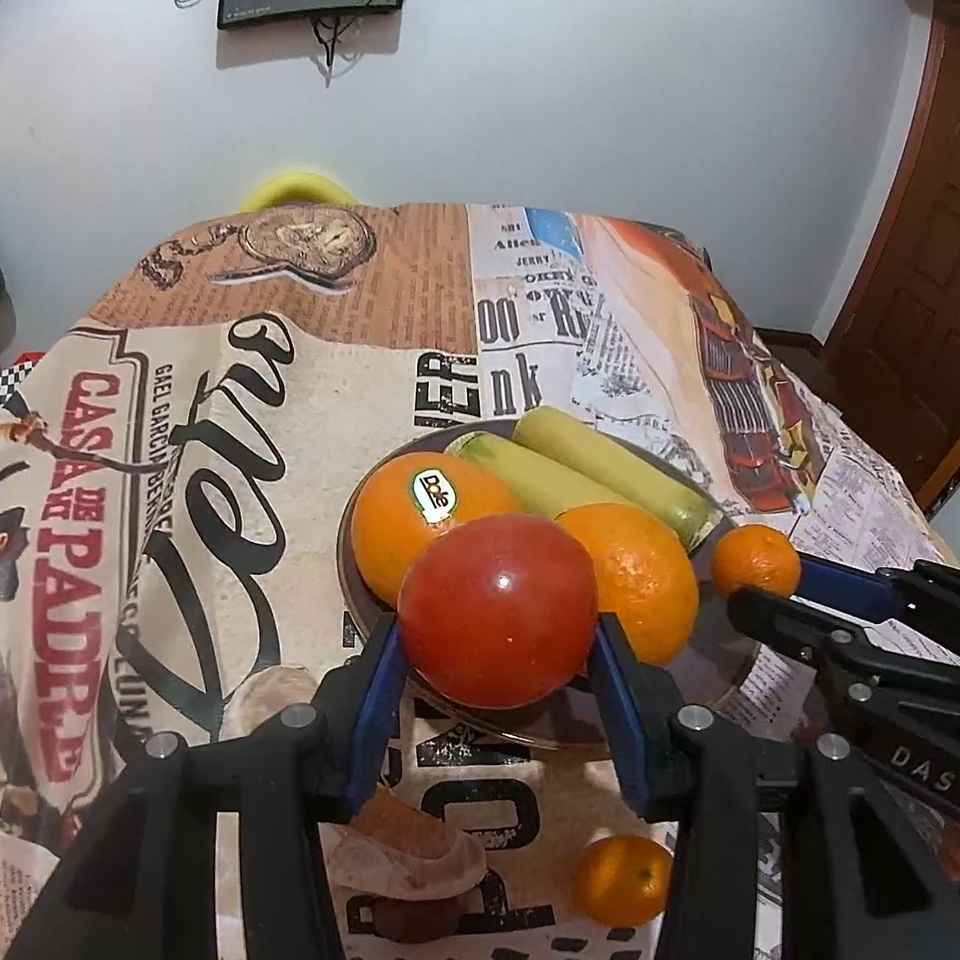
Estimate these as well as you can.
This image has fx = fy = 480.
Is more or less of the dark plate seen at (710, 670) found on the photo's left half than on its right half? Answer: less
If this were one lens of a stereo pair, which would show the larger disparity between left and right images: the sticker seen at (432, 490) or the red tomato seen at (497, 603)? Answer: the red tomato
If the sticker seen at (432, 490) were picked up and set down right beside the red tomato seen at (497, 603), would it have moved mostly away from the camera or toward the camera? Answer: toward the camera
